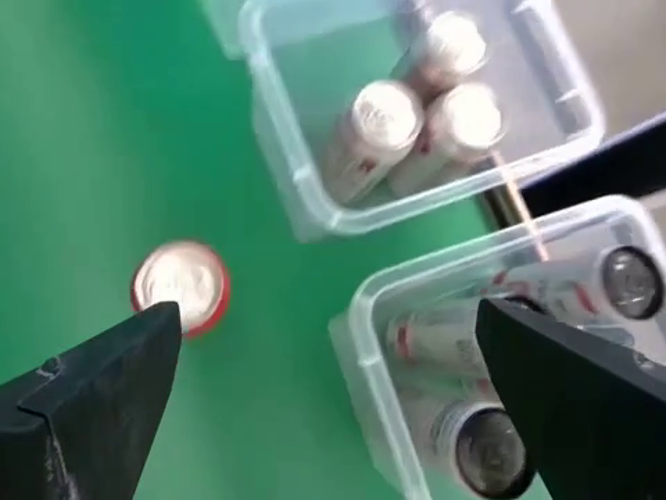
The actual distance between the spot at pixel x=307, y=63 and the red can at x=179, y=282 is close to 302 mm.
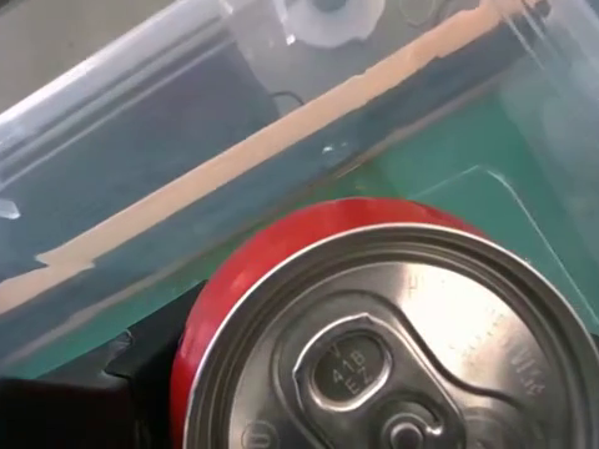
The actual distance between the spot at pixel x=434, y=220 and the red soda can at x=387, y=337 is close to 21 mm.
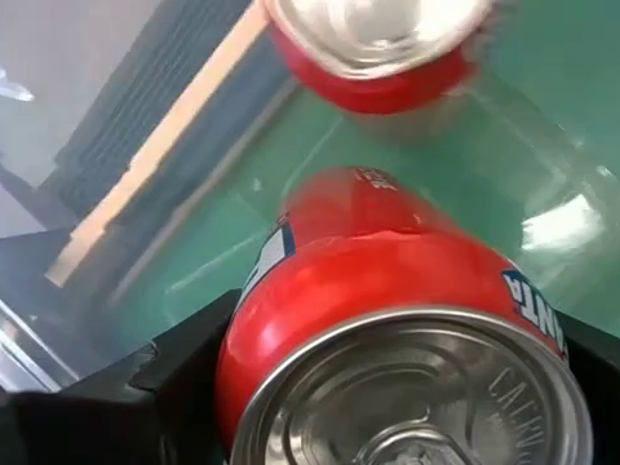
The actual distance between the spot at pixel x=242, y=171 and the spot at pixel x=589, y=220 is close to 183 mm.
